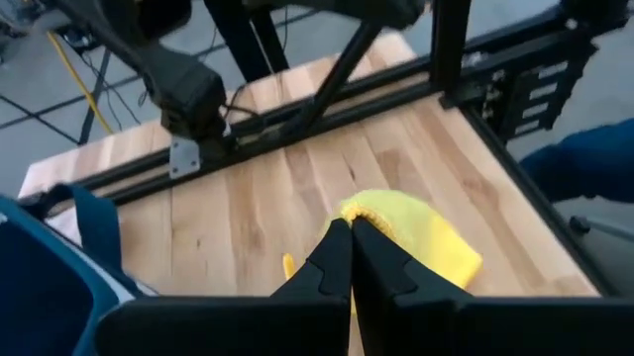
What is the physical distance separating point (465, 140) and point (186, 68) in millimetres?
382

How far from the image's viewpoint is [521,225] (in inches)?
14.29

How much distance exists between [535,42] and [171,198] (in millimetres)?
614

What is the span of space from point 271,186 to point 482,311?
1.461ft

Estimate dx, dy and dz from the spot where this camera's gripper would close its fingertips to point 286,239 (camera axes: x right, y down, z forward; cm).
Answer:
(-5.3, 5.7, 30.7)

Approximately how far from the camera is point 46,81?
8.615ft

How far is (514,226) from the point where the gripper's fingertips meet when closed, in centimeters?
33.3

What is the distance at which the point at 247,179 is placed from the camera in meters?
0.49

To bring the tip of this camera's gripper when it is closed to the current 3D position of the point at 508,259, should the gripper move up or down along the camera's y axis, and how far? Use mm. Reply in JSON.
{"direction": "down", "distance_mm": 66}

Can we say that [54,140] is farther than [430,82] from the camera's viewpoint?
Yes

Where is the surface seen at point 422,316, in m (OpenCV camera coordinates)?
(0.016, 0.021, 0.049)

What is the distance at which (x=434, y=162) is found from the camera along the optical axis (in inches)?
17.13

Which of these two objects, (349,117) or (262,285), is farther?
(349,117)

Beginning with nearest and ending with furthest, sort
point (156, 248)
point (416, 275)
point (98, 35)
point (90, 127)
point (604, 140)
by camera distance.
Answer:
point (416, 275) < point (98, 35) < point (156, 248) < point (604, 140) < point (90, 127)

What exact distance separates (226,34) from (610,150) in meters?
0.92

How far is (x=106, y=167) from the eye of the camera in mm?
562

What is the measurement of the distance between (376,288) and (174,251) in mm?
434

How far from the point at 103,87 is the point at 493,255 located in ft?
8.96

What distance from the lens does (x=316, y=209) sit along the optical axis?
433 mm

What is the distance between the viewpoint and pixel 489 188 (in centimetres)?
39.7

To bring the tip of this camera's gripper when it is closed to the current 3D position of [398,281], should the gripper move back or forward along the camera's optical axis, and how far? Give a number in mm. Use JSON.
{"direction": "back", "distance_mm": 45}

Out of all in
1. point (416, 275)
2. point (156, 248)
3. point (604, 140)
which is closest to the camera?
point (416, 275)

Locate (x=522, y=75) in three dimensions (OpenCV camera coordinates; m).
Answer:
(0.323, -0.168, 0.505)

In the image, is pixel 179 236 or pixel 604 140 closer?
pixel 179 236

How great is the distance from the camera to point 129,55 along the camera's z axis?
373 millimetres

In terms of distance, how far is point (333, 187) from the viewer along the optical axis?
0.45 metres

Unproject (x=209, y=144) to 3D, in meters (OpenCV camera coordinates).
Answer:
(-0.161, -0.053, 0.470)
